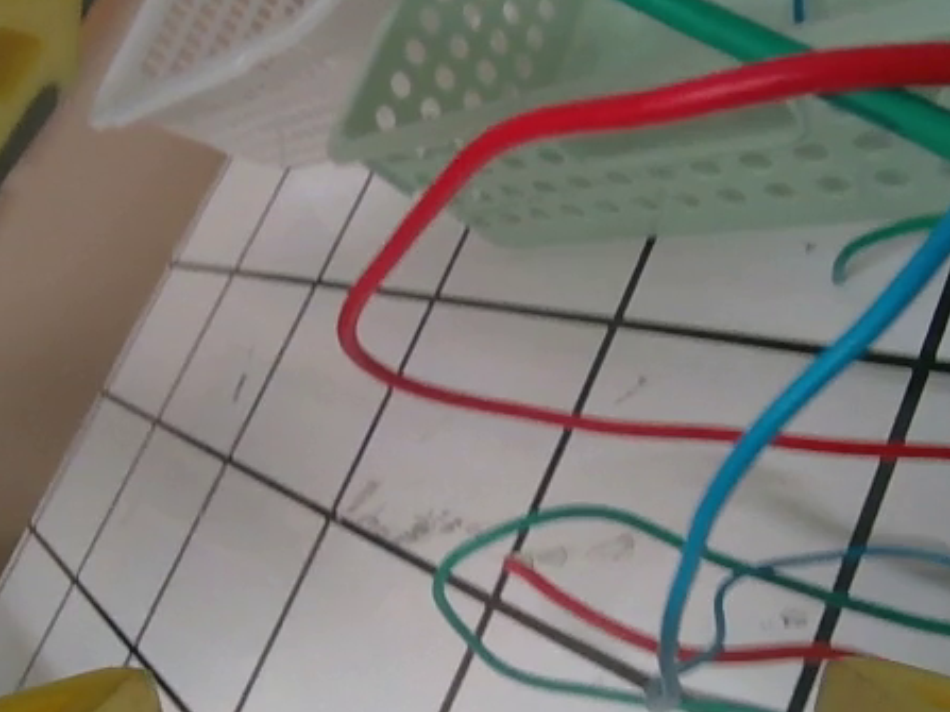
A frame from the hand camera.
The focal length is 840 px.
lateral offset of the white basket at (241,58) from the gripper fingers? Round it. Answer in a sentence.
The TCP must translate sideways to align with the white basket at (241,58), by 9 centimetres left.

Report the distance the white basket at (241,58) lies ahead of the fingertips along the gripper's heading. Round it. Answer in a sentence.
The fingertips would draw level with the white basket at (241,58) after a forward move of 28 centimetres.

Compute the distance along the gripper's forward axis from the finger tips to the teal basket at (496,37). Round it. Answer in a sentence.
To be level with the teal basket at (496,37), the gripper must still advance 30 centimetres.

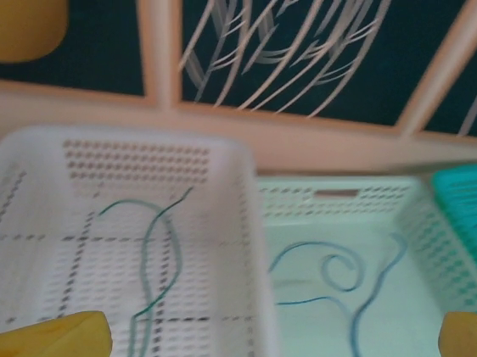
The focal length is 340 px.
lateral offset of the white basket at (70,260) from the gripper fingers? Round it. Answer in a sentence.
The TCP must translate sideways to align with the white basket at (70,260), by 23 centimetres left.

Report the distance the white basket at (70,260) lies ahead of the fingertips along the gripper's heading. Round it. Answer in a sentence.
The fingertips would draw level with the white basket at (70,260) after a forward move of 24 centimetres.

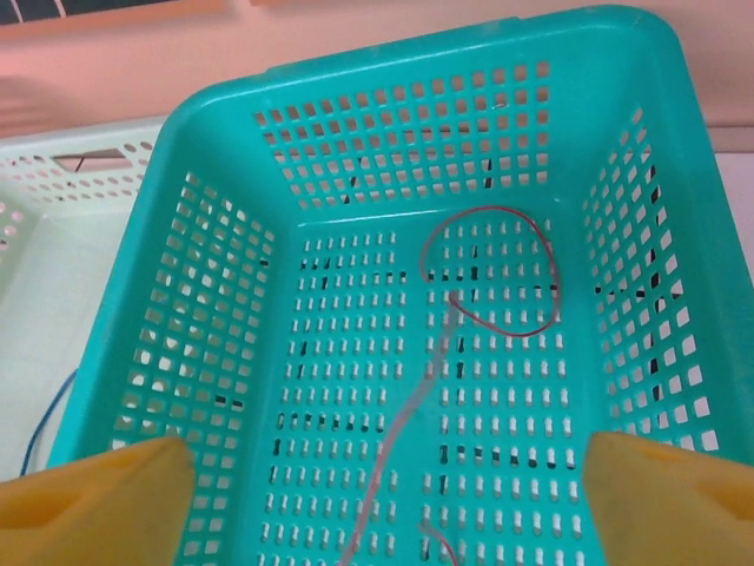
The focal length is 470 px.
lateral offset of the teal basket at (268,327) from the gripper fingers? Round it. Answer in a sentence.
The TCP must translate sideways to align with the teal basket at (268,327), by 7 centimetres left.

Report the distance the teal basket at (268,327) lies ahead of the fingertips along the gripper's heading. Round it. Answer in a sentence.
The fingertips would draw level with the teal basket at (268,327) after a forward move of 19 centimetres.

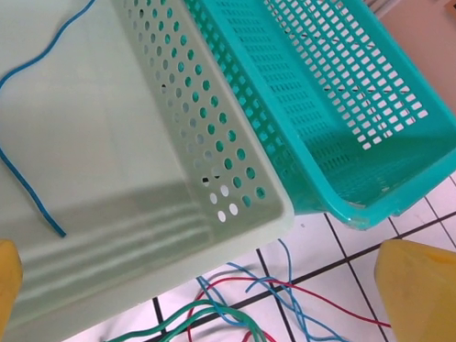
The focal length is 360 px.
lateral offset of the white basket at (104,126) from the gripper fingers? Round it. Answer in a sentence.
The TCP must translate sideways to align with the white basket at (104,126), by 7 centimetres left.

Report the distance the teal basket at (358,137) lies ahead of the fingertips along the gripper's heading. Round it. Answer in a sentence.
The fingertips would draw level with the teal basket at (358,137) after a forward move of 31 centimetres.

